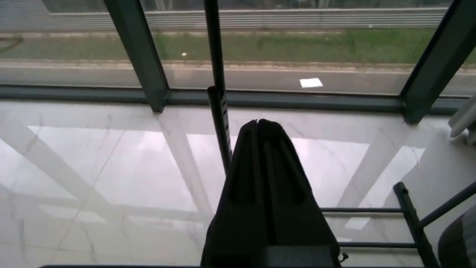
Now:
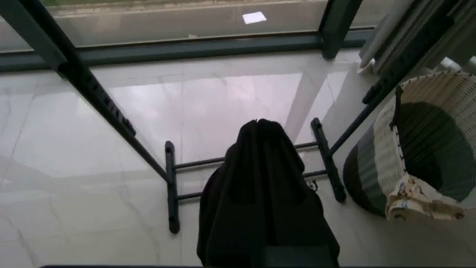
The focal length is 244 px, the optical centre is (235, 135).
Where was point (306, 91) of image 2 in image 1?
[386, 152]
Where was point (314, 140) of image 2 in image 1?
[397, 206]
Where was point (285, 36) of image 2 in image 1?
[363, 96]
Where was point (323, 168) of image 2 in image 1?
[411, 241]
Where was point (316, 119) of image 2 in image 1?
[400, 183]
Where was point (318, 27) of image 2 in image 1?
[400, 92]
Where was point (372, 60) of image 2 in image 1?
[466, 131]
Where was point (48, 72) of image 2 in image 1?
[143, 106]
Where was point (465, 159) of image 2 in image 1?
out of view
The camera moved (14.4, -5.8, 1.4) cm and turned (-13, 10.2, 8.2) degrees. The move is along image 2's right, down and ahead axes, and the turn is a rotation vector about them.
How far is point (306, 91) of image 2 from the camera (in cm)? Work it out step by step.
In image 1: (386, 152)
Lens distortion: small
Without the rotation = (386, 152) rotated by (13, -10.2, -8.2) degrees = (331, 80)
Disparity in x = 331 - 306 = 25 px
Pixels from centre = 331 - 235 = 96 px
Depth = (focal length * move right - pixels from centre * move ahead) / disparity = (244 * 14.4 - 96 * 1.4) / 25 = (3513.6 - 134.4) / 25 = 3379.2 / 25 = 135.2 cm
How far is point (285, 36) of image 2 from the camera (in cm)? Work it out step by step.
In image 1: (363, 96)
Lens distortion: small
Without the rotation = (363, 96) rotated by (13, -10.2, -8.2) degrees = (308, 26)
Disparity in x = 308 - 285 = 23 px
Pixels from centre = 308 - 235 = 73 px
Depth = (focal length * move right - pixels from centre * move ahead) / disparity = (244 * 14.4 - 73 * 1.4) / 23 = (3513.6 - 102.2) / 23 = 3411.4 / 23 = 148.3 cm
